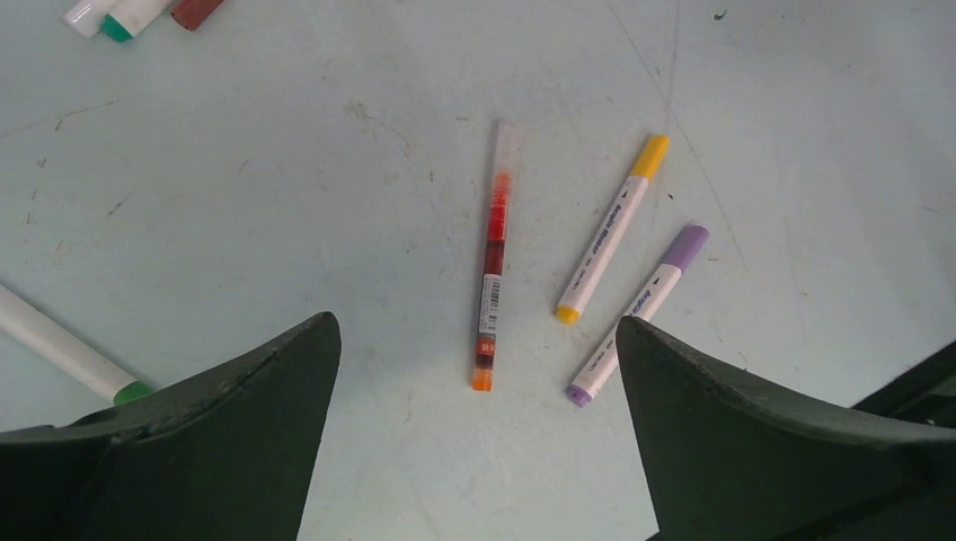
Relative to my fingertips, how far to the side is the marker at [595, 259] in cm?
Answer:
6.3 cm right.
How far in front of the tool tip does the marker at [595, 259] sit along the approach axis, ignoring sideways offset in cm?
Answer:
The marker at [595, 259]: 8.7 cm.
